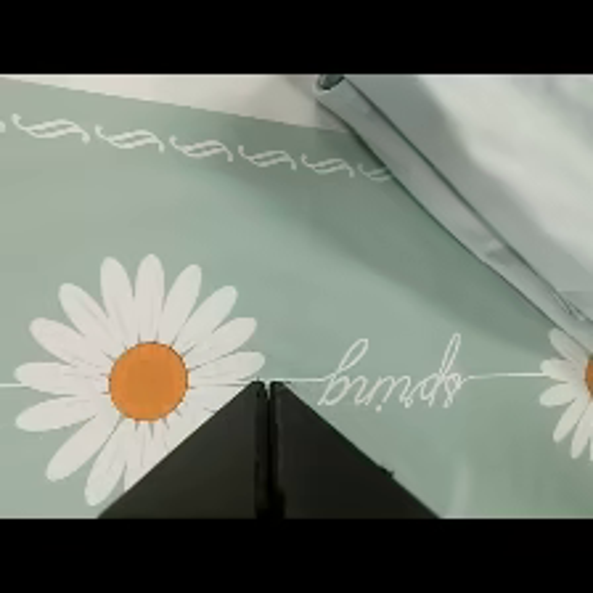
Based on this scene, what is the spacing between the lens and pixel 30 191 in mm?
278

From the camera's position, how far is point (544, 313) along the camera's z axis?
408 millimetres

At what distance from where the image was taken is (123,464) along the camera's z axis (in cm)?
30.2

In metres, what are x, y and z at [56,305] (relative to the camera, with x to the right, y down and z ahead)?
(-0.098, -0.001, 0.285)

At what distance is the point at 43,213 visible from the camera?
28.1 centimetres

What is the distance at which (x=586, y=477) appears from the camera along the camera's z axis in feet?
1.424

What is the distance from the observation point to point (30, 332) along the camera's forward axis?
0.281m

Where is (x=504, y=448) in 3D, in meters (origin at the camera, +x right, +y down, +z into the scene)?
(0.144, 0.090, 0.402)

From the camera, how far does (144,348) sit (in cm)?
30.3

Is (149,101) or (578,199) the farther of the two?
(578,199)

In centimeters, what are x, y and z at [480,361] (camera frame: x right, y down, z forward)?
(12.5, 3.3, 38.9)

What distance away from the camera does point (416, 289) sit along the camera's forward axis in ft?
1.203

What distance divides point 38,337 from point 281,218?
132 mm

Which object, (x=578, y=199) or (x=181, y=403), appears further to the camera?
(x=578, y=199)

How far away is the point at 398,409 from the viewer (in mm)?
367

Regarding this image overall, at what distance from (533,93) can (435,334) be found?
0.164 meters

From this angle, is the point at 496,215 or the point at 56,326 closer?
the point at 56,326

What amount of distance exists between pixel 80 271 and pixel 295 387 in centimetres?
12.5

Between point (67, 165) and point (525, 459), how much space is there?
0.326 m

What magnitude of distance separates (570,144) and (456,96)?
9.5 cm

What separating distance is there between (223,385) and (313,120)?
0.477ft
